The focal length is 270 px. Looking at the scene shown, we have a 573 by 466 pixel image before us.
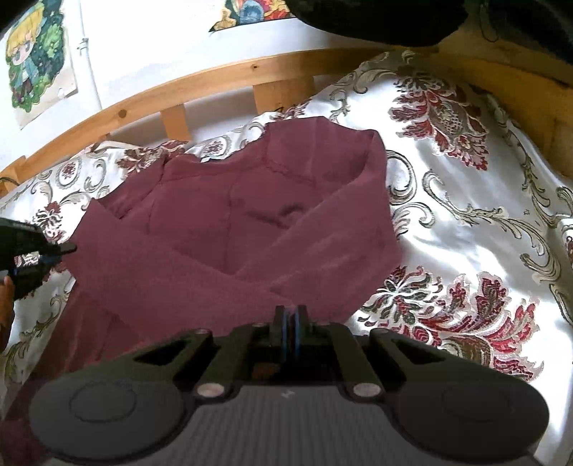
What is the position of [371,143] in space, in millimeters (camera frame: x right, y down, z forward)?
(93, -122, 277)

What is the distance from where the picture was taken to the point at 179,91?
16.19 inches

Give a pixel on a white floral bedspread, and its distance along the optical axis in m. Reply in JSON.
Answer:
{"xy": [465, 214], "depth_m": 0.223}

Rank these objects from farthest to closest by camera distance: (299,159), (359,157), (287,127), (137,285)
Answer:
(287,127) → (299,159) → (359,157) → (137,285)

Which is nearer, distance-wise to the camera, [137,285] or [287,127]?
[137,285]

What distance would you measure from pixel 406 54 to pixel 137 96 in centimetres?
49.7

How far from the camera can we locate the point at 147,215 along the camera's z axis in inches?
12.94

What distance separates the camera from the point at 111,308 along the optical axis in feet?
0.82

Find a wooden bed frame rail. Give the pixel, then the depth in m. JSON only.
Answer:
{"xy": [215, 83], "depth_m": 0.414}

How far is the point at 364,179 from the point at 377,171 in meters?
0.02

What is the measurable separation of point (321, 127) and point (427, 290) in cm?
25.3

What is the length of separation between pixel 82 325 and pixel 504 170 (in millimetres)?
536

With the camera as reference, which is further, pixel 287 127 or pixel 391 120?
pixel 287 127

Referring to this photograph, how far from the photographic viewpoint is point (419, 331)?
7.10 inches

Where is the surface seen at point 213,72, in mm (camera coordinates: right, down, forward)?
(-142, -330, 400)

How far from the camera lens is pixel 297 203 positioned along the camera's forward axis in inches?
10.94

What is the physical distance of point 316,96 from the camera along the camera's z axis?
0.40m

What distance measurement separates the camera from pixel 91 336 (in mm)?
224

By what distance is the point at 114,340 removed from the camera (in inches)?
8.83
